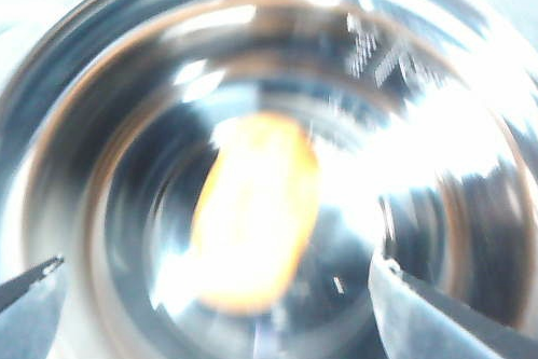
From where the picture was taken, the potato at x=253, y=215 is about 9.3 inches away.
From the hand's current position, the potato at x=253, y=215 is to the right.
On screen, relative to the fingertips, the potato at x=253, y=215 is higher.
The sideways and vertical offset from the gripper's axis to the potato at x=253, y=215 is 0.5 inches right and 1.2 inches down.
